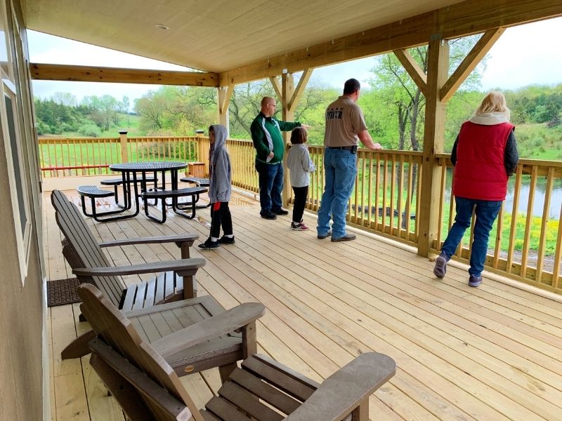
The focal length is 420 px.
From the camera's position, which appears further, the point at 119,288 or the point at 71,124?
the point at 71,124

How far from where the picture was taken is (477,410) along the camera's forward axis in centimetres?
202

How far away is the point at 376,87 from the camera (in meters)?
20.8

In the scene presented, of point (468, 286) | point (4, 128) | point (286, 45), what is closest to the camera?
point (4, 128)

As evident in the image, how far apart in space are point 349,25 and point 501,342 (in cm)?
368

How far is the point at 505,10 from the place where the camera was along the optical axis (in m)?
3.37

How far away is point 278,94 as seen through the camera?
6.71 metres

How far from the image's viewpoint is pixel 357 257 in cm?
440

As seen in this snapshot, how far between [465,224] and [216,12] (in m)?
3.88

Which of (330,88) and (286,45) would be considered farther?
(330,88)

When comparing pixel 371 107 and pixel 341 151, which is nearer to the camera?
pixel 341 151

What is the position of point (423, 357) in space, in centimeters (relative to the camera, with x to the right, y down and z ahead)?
(84, 87, 248)

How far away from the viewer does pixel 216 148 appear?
4215mm

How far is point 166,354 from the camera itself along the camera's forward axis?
4.56 feet

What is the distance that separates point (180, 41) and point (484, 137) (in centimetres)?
558

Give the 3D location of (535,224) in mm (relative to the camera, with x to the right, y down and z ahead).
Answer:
(7468, 422, 12266)

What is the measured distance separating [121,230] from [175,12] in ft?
9.75

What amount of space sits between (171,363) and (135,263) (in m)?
2.74

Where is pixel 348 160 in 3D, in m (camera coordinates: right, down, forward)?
(0.76, -0.56, 4.69)

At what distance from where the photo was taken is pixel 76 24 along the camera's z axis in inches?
290

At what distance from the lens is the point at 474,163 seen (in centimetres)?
335

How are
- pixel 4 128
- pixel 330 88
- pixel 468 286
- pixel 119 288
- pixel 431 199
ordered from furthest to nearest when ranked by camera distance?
pixel 330 88, pixel 431 199, pixel 468 286, pixel 119 288, pixel 4 128

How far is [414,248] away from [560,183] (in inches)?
481
